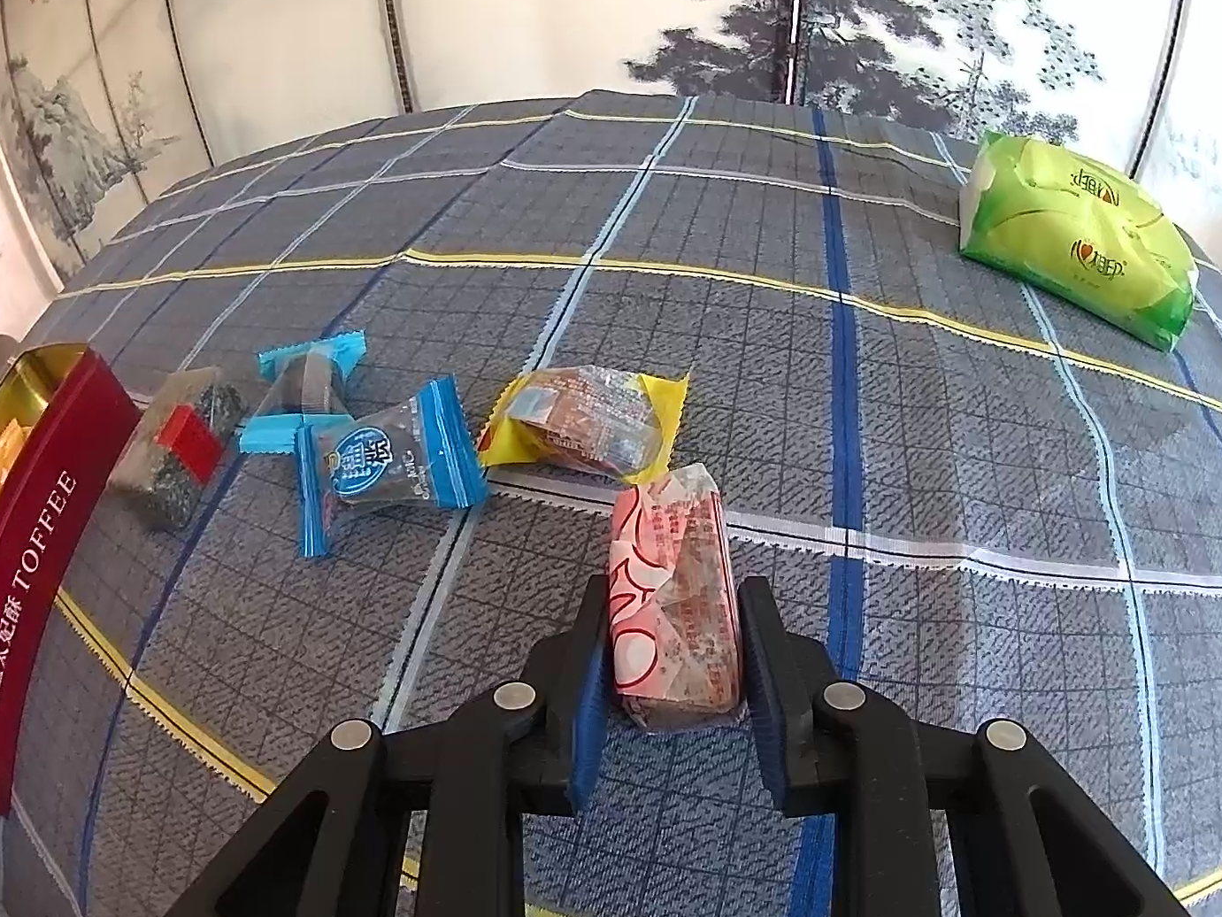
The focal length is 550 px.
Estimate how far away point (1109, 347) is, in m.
0.20
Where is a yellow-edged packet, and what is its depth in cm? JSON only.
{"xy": [605, 421], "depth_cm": 13.9}
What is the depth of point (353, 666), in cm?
11.5
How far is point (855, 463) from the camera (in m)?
0.16
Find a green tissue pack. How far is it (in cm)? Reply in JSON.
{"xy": [1052, 218], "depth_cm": 19.1}
